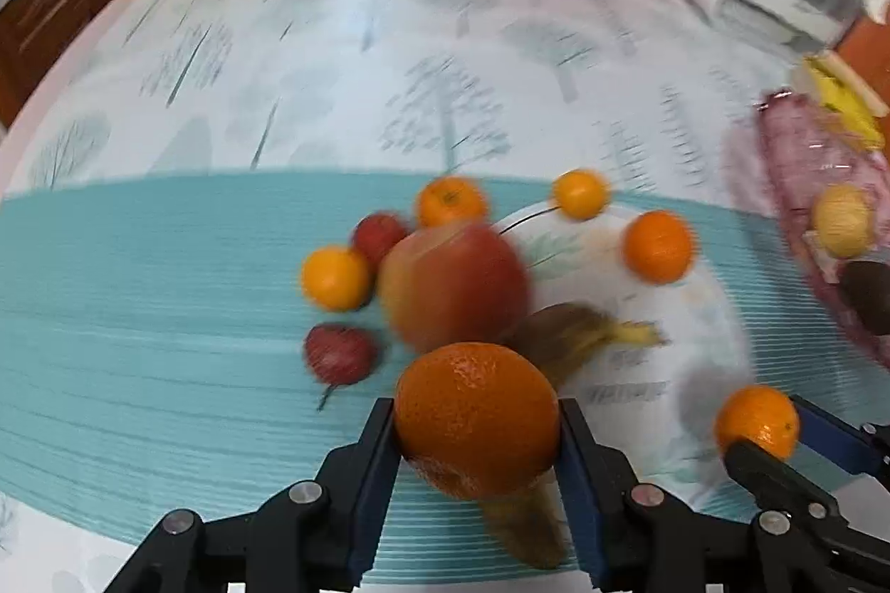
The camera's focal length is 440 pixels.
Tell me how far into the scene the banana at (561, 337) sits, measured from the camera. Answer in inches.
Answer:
7.9
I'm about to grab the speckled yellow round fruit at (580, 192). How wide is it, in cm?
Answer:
3.1
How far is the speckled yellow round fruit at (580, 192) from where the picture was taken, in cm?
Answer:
24.2
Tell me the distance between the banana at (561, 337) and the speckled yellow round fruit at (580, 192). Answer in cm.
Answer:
9.2
